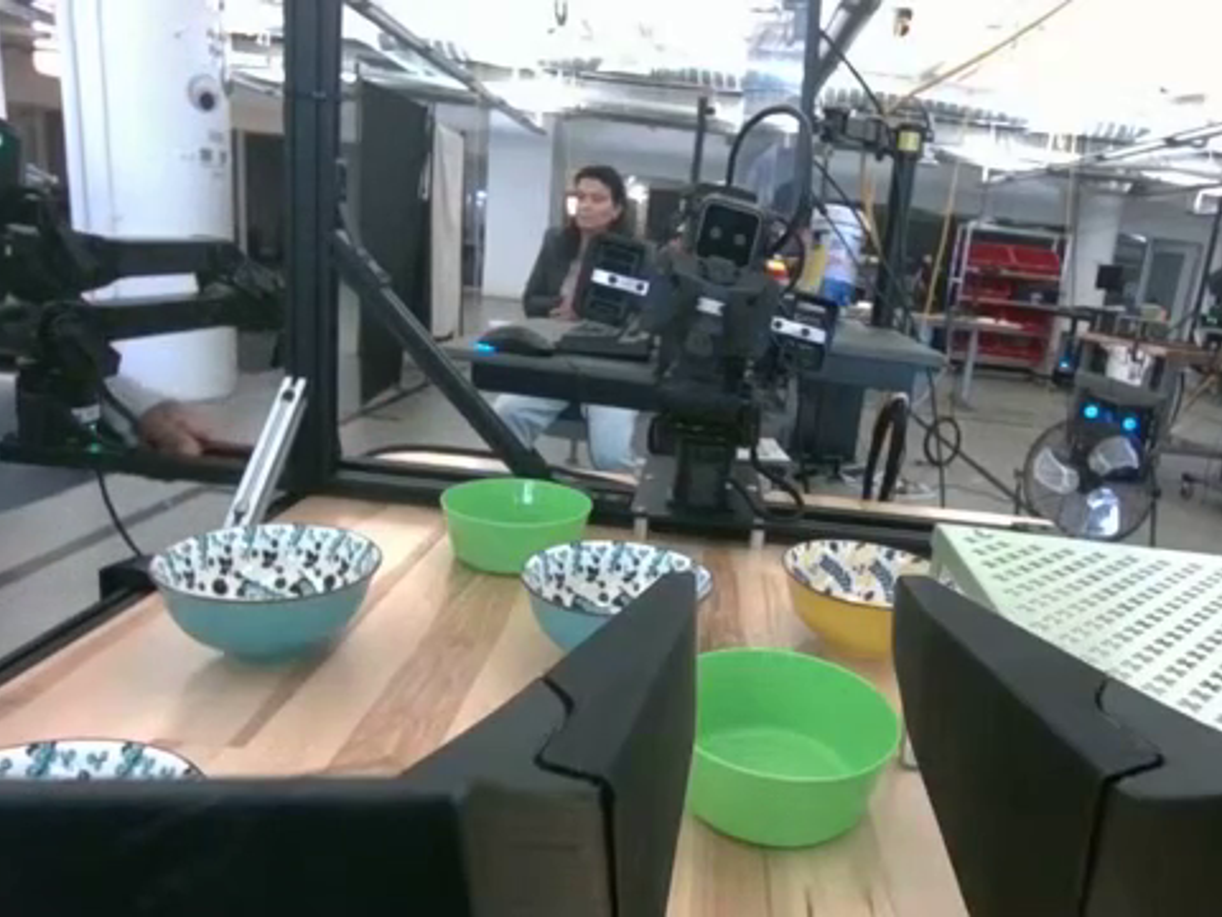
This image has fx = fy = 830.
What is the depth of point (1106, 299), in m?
4.76
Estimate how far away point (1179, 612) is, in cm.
34.0
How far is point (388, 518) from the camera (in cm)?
72.6
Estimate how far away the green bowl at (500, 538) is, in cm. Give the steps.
Actual size ≈ 10.1 cm
Opposite edges: (449, 527), (584, 527)
Size in pixels = 584 - 449 = 135 px
Distance from the camera = focal length * actual size / size in pixels = 830 * 10.1 / 135 = 62.1 cm
